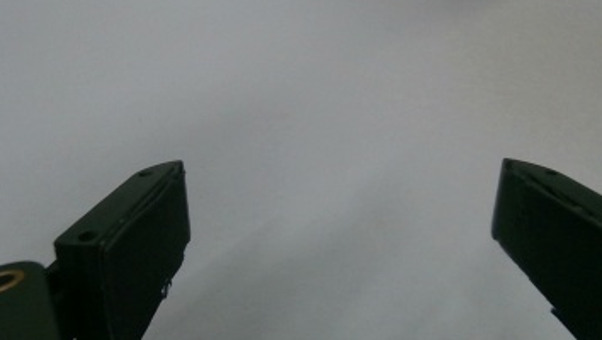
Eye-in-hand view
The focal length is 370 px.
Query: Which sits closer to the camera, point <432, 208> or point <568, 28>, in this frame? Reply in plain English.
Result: Between point <432, 208> and point <568, 28>, the one more in the foreground is point <432, 208>.
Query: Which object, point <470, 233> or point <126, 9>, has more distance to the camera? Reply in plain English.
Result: Between point <470, 233> and point <126, 9>, the one lying at greater depth is point <126, 9>.
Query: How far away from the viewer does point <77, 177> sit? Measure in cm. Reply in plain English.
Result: The range from the camera to point <77, 177> is 14.4cm.
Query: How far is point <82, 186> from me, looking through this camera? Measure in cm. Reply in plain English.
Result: From where the picture was taken, point <82, 186> is about 14.3cm away.
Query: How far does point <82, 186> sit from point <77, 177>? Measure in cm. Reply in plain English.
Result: The distance from point <77, 177> to point <82, 186> is 0.5cm.
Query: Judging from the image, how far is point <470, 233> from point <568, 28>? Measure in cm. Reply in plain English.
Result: The straight-line distance between point <470, 233> and point <568, 28> is 18.2cm.
